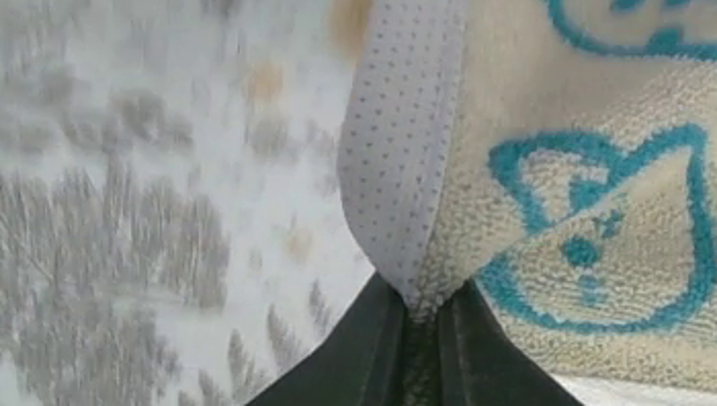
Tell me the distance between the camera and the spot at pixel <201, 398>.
37.7 cm.
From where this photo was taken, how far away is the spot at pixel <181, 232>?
35.8 cm.
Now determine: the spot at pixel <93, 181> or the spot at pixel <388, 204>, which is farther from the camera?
The spot at pixel <93, 181>.
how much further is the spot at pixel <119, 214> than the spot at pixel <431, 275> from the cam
21.9 cm.
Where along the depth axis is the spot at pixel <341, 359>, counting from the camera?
10.1 cm.
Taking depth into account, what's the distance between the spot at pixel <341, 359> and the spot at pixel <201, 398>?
29.1 cm.
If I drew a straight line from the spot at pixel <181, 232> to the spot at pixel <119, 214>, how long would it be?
2.4 cm.
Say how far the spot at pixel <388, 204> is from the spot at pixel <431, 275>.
1.3 cm.
